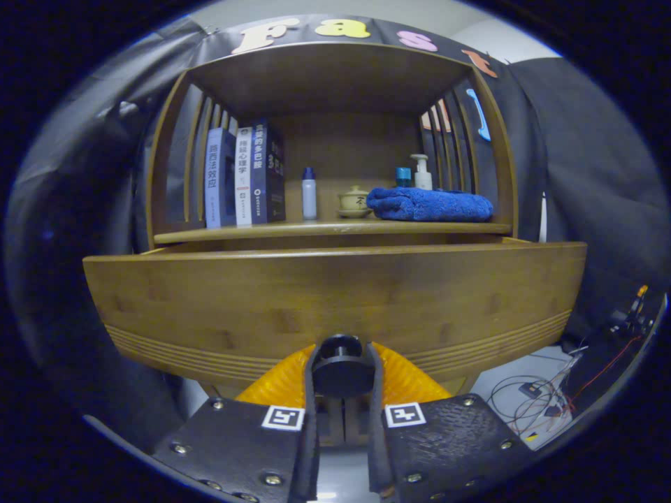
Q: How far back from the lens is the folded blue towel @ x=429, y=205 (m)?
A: 0.280 meters
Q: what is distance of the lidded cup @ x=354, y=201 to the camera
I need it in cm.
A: 48.5 centimeters
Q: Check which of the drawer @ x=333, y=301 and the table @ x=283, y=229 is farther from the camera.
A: the table
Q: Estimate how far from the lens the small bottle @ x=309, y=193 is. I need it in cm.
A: 49.4 centimeters
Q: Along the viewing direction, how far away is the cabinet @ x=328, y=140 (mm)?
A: 570 millimeters
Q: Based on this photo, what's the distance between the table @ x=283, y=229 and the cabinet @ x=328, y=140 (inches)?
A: 17.8 inches
